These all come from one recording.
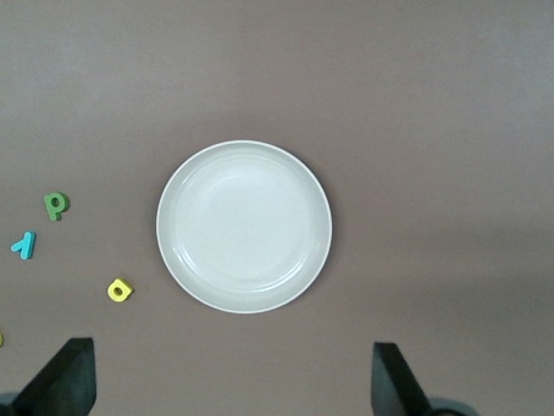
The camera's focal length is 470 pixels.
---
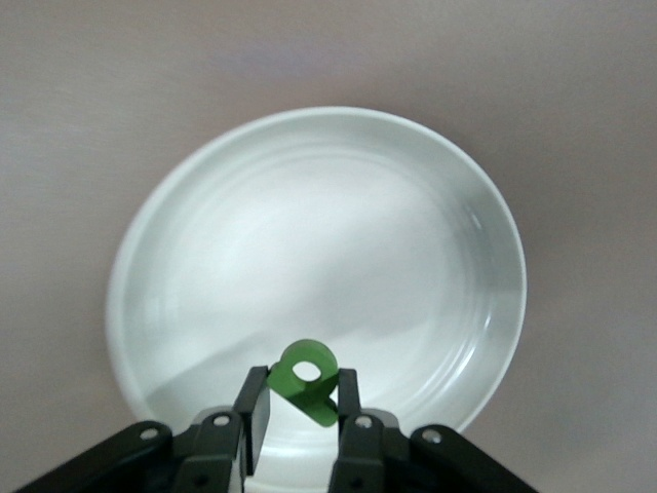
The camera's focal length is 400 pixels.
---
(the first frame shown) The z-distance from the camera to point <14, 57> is 21.4 inches.
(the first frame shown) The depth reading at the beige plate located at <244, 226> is 21.8 inches.
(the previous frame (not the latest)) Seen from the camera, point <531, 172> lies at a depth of 20.9 inches.
